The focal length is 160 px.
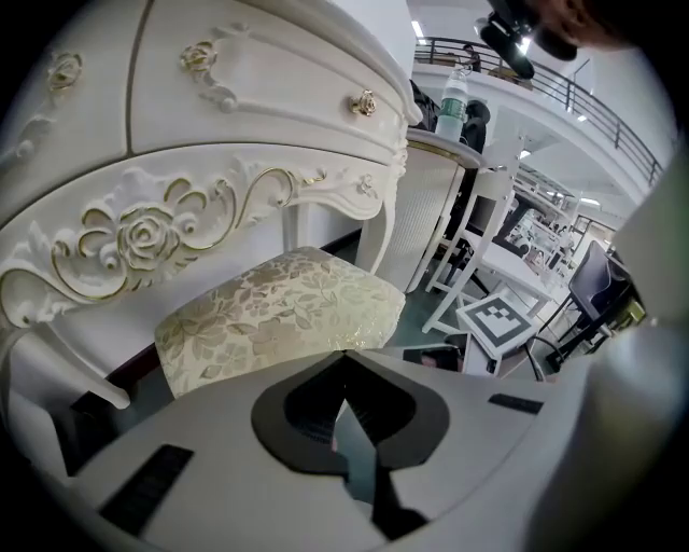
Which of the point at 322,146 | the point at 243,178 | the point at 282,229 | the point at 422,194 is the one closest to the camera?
the point at 243,178

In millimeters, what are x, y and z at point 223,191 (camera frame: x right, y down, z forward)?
(-88, -61, 95)

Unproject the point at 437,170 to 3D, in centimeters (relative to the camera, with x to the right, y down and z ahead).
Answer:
(34.6, -38.6, 49.5)

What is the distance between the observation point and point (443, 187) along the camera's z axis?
534 mm

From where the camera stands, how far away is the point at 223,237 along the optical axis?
0.364ft

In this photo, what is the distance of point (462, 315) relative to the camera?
150 mm

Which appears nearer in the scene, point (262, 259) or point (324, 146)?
point (324, 146)

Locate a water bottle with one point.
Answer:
(452, 100)

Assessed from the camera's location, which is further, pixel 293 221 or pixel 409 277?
pixel 409 277

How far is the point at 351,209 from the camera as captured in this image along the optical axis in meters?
0.235

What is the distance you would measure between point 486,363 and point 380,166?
11.26 inches

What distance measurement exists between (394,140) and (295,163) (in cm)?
20.5

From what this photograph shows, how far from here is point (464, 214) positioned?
68.7cm

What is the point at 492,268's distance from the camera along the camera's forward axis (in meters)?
0.439

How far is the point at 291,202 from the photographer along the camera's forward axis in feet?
0.494

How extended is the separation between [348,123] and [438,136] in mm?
451

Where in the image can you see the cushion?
(281,314)

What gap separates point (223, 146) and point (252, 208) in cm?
5.4

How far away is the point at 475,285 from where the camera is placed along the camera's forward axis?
1090 mm
